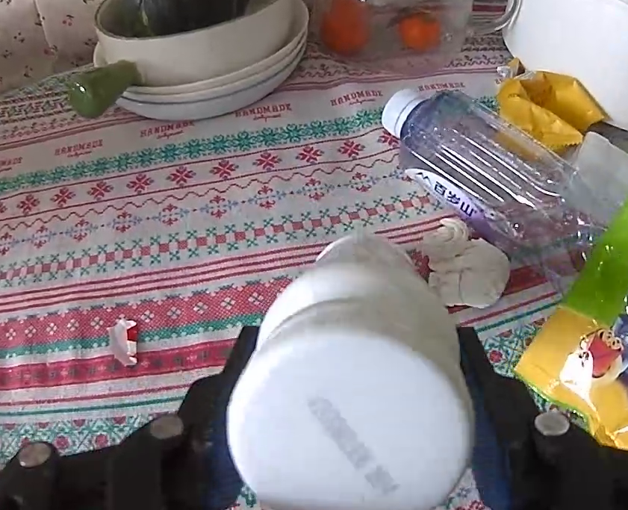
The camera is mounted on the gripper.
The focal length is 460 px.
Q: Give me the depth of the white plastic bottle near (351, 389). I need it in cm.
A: 6.6 cm
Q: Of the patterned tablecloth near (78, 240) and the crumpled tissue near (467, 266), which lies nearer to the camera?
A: The crumpled tissue
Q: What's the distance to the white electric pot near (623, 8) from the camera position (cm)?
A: 22.6 cm
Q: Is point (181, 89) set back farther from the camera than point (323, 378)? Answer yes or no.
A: Yes
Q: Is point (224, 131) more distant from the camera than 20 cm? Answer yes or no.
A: Yes
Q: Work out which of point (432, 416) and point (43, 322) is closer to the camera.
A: Point (432, 416)
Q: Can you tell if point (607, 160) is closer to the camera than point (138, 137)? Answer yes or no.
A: Yes
